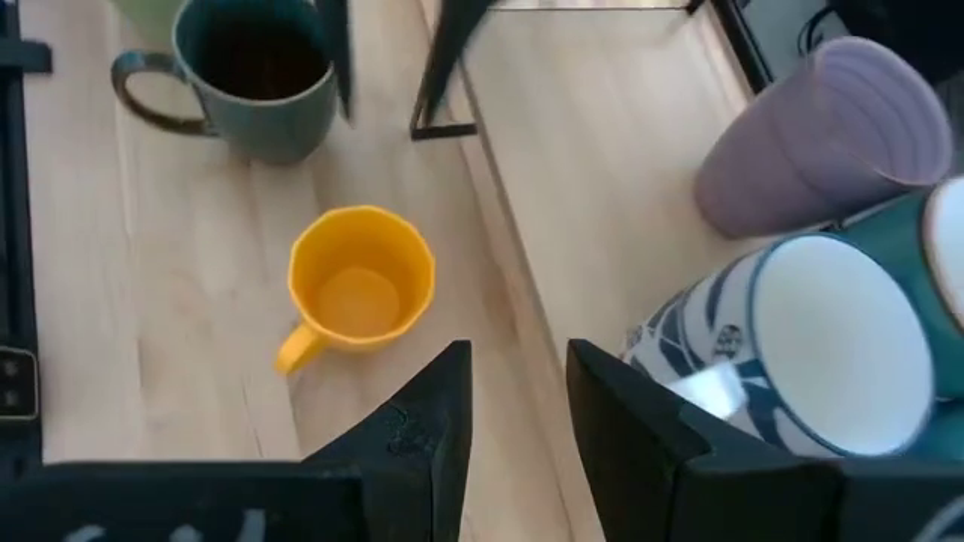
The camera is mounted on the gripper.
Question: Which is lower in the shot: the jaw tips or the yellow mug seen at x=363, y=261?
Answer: the jaw tips

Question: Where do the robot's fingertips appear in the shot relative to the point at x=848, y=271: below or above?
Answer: below

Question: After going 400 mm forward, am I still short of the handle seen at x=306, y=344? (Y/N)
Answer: N

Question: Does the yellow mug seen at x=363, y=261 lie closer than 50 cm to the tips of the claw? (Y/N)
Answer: Y

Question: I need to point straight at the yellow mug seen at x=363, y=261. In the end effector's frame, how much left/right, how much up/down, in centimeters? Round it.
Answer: 10 cm to the left, 7 cm down

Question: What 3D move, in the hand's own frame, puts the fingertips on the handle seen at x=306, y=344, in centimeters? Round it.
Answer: 11 cm to the left, 9 cm down, 16 cm forward

